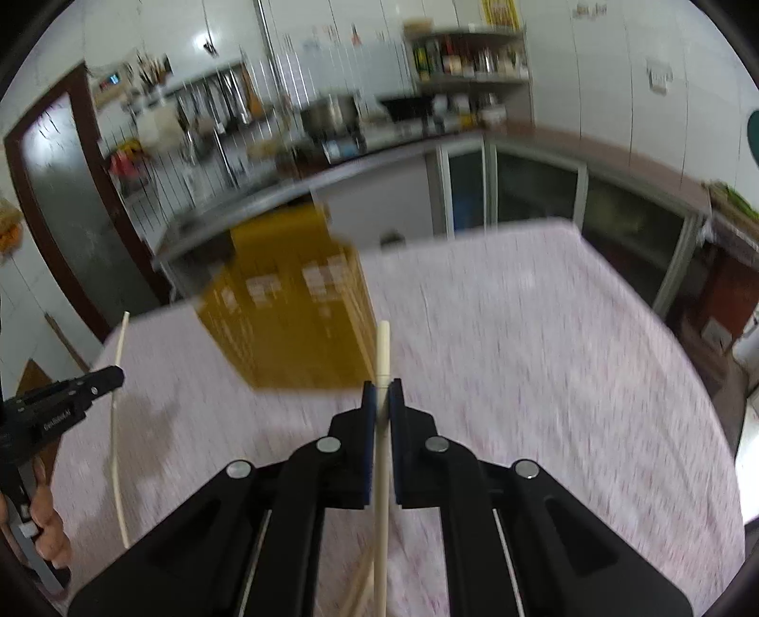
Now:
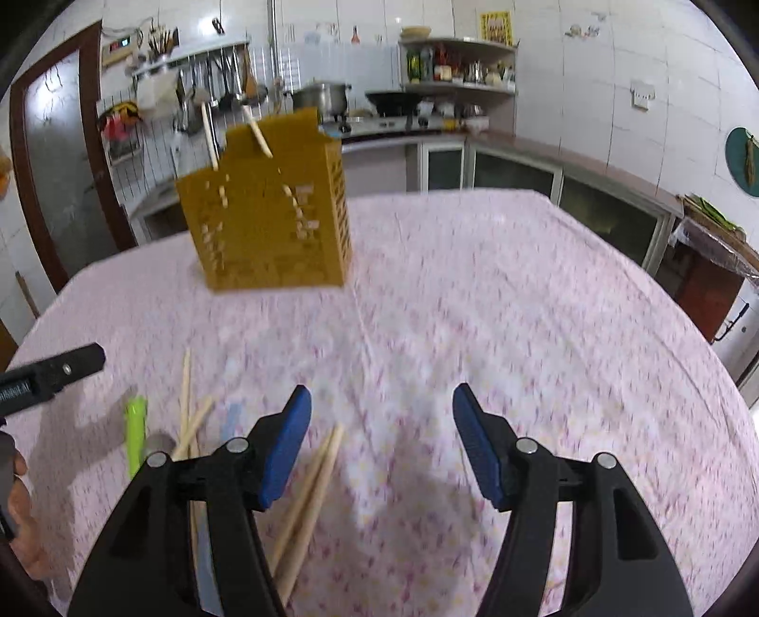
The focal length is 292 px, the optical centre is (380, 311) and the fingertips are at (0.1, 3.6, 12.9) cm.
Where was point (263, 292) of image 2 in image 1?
[300, 397]
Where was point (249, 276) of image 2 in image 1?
[284, 382]
